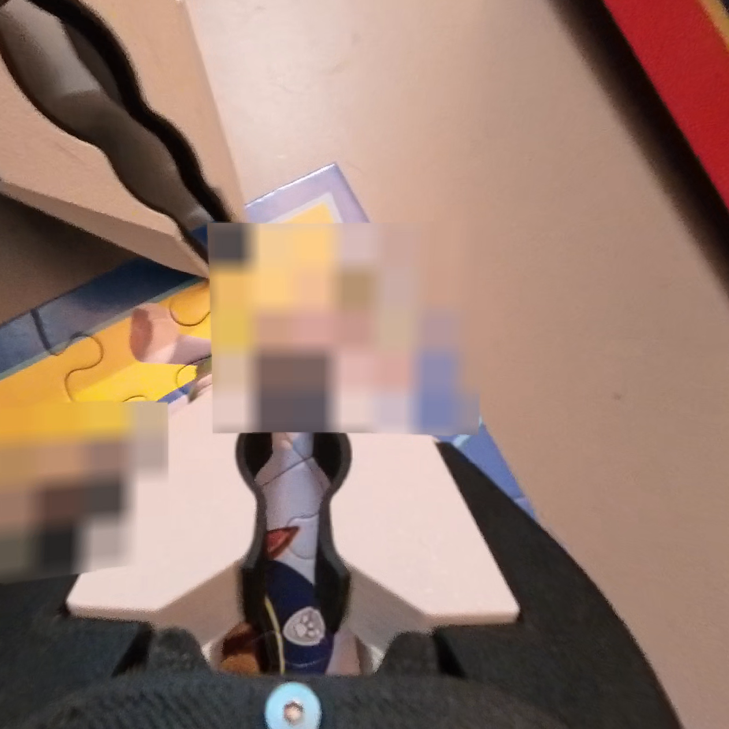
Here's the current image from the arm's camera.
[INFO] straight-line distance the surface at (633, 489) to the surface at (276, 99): 18.3 cm
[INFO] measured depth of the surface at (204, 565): 6.5 cm
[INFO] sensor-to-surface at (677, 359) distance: 17.8 cm
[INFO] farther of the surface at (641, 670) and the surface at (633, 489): The surface at (633, 489)
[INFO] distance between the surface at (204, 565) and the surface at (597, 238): 17.1 cm
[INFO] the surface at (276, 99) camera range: 17.1 cm
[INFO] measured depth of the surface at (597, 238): 18.1 cm
